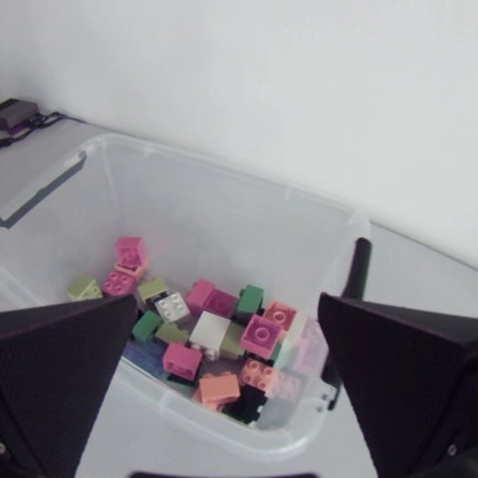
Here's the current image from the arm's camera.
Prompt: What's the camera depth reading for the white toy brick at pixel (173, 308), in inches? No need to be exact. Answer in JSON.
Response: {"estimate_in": 13}

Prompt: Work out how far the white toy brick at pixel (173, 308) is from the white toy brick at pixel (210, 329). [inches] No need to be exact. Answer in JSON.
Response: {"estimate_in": 2}

